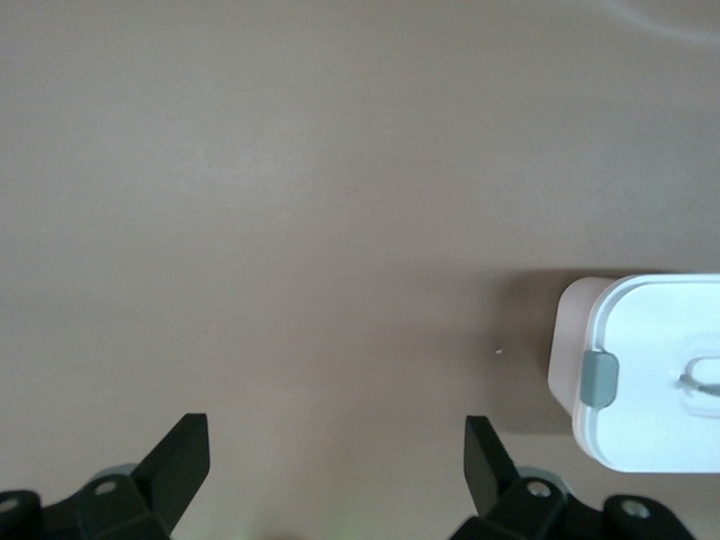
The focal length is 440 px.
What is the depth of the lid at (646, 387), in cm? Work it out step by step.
Actual span ≈ 23.4 cm
Endpoints: (646, 276), (646, 470)
Apparent span = 470 - 276 = 194 px
Distance from the camera = focal length * actual span / apparent span = 440 * 23.4 / 194 = 53.1 cm
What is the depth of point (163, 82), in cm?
58.3
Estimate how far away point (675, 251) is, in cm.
63.8
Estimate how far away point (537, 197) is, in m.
0.621
